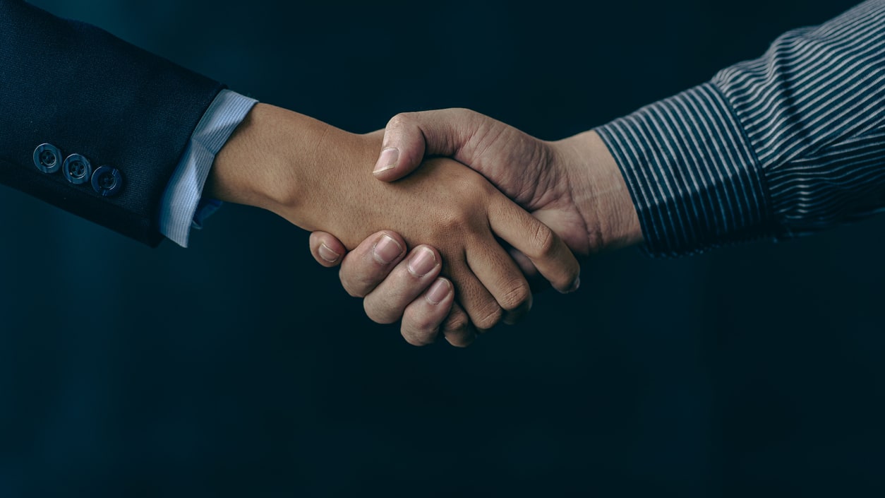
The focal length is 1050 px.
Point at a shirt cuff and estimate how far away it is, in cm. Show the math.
Pixel: (689, 173)
Opposite edges: (647, 105), (734, 242)
Size in pixels = √((734 − 647)² + (242 − 105)²) = 162 px
Physical size ≈ 9.8 cm
Depth = focal length × physical size / size in pixels = 1050 × 9.8 / 162 = 63.5 cm
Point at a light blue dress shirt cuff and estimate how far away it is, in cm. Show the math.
Pixel: (198, 167)
Opposite edges: (170, 239), (232, 91)
Size in pixels = √((232 − 170)² + (239 − 91)²) = 160 px
Physical size ≈ 8.8 cm
Depth = focal length × physical size / size in pixels = 1050 × 8.8 / 160 = 57.8 cm
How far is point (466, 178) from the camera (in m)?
0.625
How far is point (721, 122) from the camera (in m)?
0.623
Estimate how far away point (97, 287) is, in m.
0.784
